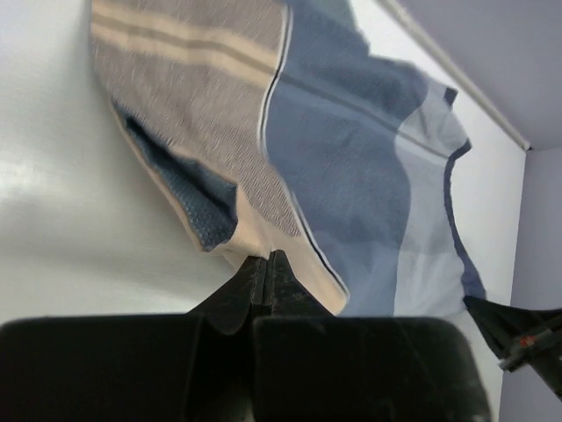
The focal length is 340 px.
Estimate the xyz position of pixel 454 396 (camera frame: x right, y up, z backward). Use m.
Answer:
(0.015, -0.015, -0.029)

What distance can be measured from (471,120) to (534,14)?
0.591 feet

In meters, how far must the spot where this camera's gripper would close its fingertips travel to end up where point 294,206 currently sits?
0.171

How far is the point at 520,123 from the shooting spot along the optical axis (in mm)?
719

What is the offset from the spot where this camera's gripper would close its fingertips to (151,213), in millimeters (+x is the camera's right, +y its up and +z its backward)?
(-95, 18, -112)

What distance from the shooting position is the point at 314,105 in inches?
13.87

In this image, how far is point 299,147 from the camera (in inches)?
13.23

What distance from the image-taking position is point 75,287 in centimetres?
23.5

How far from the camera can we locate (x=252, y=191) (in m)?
0.283

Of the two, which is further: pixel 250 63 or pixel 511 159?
pixel 511 159

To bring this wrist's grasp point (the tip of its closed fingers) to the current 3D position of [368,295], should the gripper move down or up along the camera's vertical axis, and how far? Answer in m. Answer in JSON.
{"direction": "down", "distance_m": 0.076}

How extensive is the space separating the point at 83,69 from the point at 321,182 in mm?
221

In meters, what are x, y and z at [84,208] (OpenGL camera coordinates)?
(-0.139, 0.005, -0.238)

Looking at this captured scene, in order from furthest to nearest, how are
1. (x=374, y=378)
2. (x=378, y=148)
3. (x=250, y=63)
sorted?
(x=378, y=148)
(x=250, y=63)
(x=374, y=378)

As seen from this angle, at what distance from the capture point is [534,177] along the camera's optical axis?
80.6 centimetres

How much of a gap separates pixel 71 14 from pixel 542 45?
1.980ft

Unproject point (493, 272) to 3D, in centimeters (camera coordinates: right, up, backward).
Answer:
(41.1, -10.9, -66.4)

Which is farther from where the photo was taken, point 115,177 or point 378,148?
point 378,148

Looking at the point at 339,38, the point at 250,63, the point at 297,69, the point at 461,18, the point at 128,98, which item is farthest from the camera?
the point at 461,18

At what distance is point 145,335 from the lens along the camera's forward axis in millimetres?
33

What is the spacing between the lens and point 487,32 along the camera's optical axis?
0.500m

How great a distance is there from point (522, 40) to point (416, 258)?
14.24 inches

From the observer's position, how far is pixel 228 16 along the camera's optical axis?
28.7 centimetres

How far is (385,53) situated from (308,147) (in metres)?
0.208

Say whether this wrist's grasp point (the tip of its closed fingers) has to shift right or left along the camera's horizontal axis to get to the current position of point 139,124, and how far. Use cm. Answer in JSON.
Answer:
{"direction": "left", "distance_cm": 9.5}

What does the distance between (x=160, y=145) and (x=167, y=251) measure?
0.272 ft
